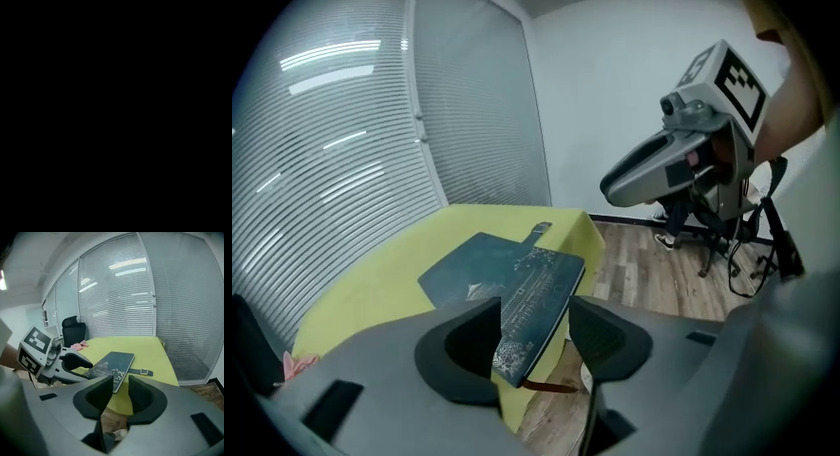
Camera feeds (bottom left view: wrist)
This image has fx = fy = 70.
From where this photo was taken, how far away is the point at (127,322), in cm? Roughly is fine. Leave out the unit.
70
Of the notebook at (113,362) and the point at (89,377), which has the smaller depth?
point at (89,377)
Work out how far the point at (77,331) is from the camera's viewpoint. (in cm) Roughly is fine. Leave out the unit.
101
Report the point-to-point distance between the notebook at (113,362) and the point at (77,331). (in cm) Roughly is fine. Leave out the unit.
96
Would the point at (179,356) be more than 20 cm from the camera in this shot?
yes
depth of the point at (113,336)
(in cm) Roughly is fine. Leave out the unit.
81
